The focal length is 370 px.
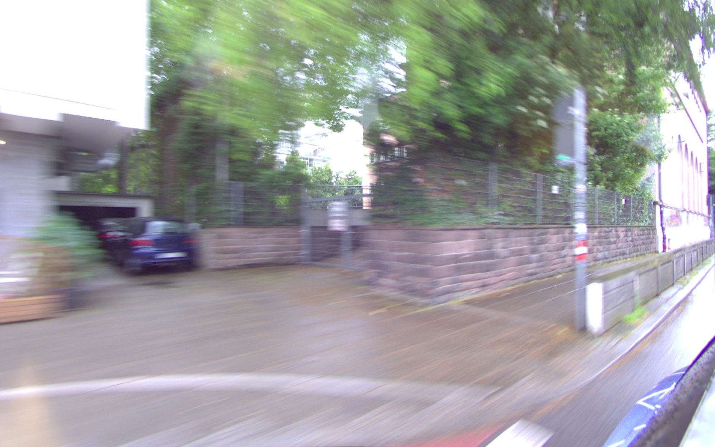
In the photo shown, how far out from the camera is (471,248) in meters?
7.23

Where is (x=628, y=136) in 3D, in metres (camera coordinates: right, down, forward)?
(10.11, -2.93, 13.56)

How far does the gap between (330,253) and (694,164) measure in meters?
34.9

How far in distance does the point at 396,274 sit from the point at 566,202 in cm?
678

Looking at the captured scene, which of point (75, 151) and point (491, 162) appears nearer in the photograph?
point (491, 162)

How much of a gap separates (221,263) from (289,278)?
256cm

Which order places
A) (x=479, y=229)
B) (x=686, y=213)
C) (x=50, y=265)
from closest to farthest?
(x=50, y=265) → (x=479, y=229) → (x=686, y=213)

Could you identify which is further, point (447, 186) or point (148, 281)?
point (148, 281)

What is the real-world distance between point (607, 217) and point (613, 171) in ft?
7.20

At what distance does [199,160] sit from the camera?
1263 cm

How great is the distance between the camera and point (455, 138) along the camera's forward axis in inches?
261

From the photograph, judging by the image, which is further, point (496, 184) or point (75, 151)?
point (75, 151)

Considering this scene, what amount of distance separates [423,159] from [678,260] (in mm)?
7186

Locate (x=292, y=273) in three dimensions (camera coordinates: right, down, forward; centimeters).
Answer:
(-163, 141, 1004)

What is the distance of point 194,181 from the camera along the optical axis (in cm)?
1306

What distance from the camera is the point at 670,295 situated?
7602mm

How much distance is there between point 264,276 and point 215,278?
1.20 m

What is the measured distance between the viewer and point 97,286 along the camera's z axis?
8229mm

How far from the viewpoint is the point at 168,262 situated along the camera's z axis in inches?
388

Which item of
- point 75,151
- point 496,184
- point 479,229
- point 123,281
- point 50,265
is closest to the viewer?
point 50,265

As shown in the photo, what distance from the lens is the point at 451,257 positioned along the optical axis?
6862 mm

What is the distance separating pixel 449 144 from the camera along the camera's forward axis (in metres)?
7.06

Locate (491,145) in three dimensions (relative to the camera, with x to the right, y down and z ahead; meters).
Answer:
(2.95, -1.51, 7.83)
